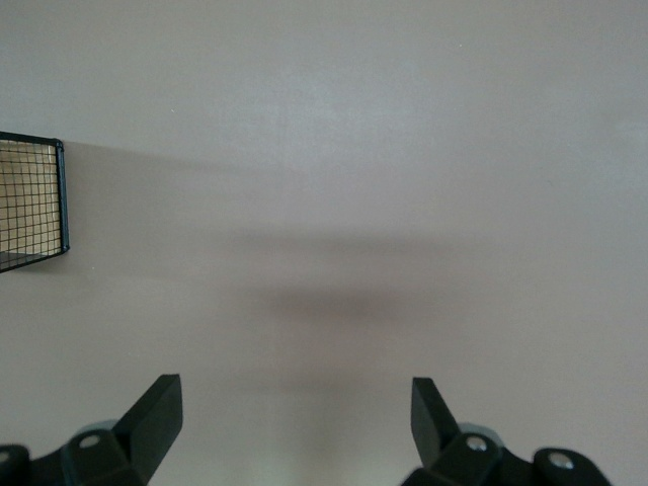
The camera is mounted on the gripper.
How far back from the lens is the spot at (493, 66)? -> around 20.5 in
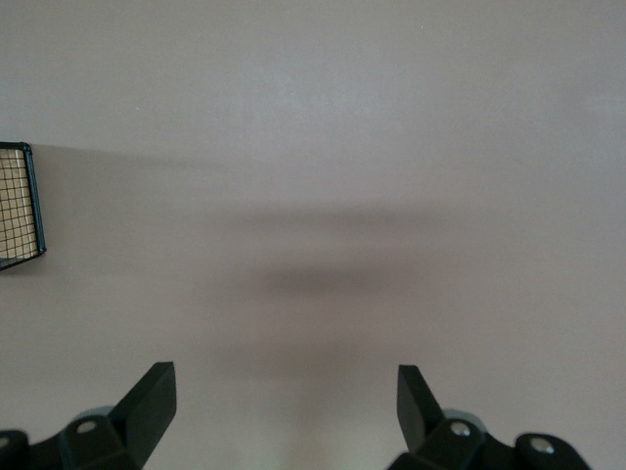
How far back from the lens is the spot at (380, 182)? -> around 21.0 in
